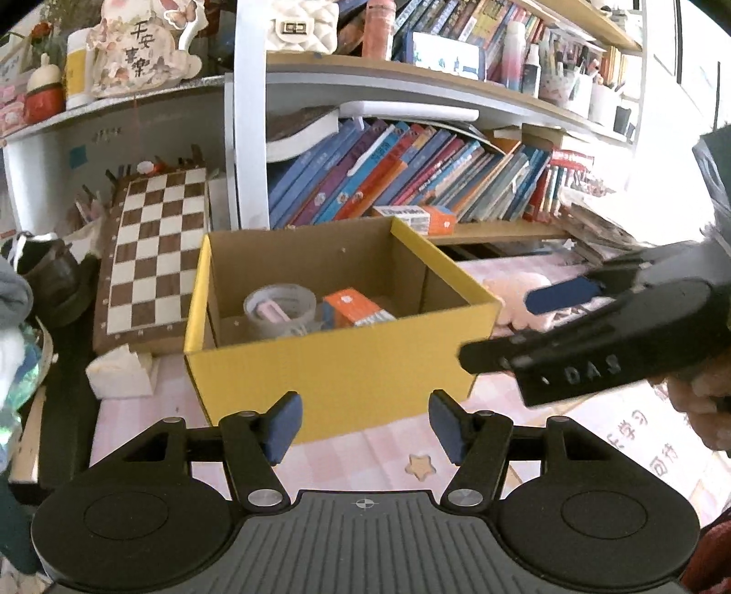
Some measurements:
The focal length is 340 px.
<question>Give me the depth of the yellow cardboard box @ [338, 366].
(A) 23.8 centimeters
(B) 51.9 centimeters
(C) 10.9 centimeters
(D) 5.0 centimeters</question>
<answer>(A) 23.8 centimeters</answer>
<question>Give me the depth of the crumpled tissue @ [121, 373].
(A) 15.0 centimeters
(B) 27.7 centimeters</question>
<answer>(B) 27.7 centimeters</answer>
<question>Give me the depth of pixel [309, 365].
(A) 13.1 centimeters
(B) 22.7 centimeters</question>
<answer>(B) 22.7 centimeters</answer>
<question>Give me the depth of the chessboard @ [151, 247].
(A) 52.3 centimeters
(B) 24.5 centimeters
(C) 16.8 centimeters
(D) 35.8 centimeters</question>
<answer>(D) 35.8 centimeters</answer>
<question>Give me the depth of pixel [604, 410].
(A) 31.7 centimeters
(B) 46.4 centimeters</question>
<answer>(A) 31.7 centimeters</answer>
